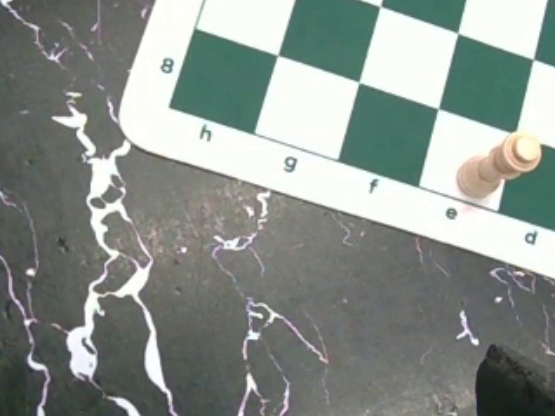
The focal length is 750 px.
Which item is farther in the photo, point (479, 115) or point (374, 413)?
point (479, 115)

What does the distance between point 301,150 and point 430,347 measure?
0.099 metres

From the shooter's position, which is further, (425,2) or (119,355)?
(425,2)

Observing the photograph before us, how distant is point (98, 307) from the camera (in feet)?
0.975

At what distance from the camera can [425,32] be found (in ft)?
1.120

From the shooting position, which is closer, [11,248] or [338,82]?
[11,248]

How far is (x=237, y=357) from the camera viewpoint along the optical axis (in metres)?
0.302

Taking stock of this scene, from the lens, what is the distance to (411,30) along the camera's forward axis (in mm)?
340

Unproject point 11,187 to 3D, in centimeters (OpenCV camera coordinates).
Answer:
(-10.7, -0.8, 30.1)

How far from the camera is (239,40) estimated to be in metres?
0.327

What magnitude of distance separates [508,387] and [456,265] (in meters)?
0.200

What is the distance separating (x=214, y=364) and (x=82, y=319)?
0.183ft

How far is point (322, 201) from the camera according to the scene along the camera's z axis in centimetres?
31.9

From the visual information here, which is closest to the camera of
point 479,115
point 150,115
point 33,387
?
point 33,387

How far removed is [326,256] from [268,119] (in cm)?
6.3

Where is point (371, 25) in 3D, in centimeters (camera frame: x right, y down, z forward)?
(4.1, -7.9, 33.8)

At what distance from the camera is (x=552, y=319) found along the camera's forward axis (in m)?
0.326

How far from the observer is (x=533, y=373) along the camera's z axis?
12.2cm

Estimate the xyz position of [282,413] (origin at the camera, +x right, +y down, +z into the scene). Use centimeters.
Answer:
(0.2, 8.3, 30.0)

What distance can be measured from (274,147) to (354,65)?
5.2 cm

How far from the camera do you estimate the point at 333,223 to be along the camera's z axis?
12.56 inches

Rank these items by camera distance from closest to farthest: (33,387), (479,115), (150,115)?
1. (33,387)
2. (150,115)
3. (479,115)

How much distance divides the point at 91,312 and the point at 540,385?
0.703ft
